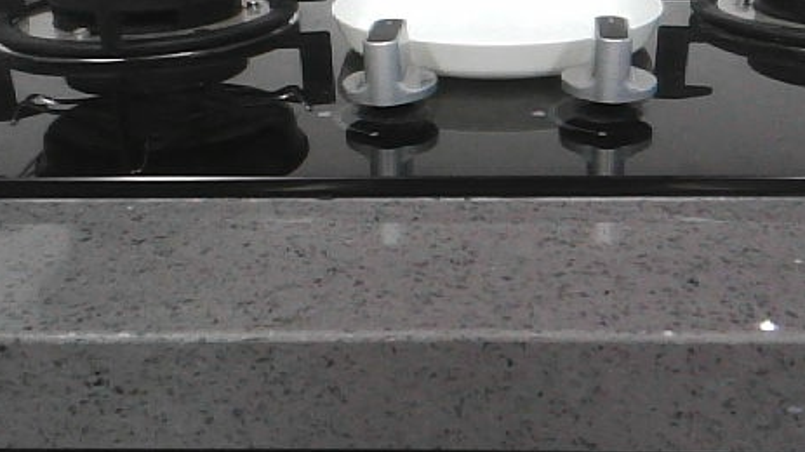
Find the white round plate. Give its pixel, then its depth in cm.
(445, 11), 55.8 cm
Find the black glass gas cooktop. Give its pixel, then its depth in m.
(390, 131), 0.360 m
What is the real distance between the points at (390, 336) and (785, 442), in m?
0.116
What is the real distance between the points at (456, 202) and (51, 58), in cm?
27.1
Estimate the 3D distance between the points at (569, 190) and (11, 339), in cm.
18.4
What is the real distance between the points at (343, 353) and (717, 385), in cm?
10.4
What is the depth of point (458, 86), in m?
0.413
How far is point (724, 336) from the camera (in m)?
0.233
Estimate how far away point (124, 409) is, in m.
0.244
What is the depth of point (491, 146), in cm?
85.9
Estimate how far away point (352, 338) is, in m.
0.235
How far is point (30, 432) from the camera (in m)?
0.248
